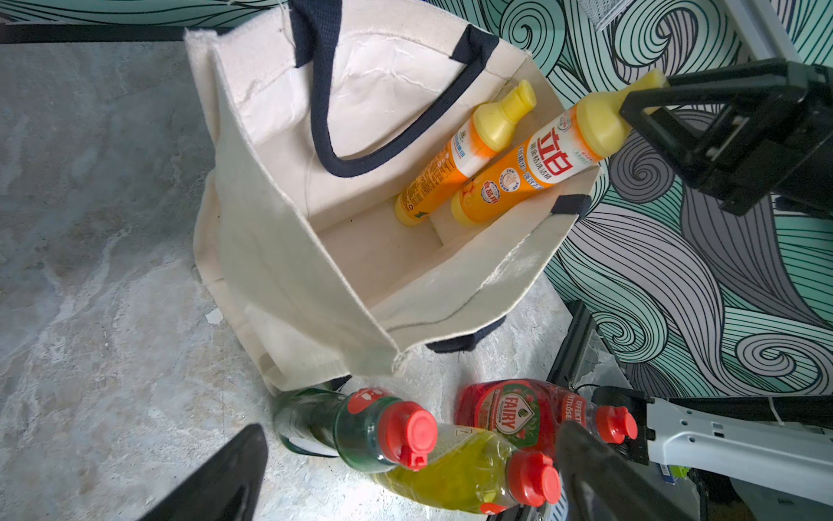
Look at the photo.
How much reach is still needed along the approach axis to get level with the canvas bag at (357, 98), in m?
0.223 m

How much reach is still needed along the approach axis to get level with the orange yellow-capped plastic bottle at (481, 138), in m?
0.294 m

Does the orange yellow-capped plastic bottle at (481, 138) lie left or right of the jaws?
Right

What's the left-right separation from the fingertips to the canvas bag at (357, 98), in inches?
Left by 1.8 in

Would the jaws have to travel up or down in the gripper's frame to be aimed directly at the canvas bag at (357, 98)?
Up

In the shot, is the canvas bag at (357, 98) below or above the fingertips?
Above

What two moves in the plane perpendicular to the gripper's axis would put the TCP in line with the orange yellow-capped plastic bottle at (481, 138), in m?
Right by 0.080 m; up by 0.060 m

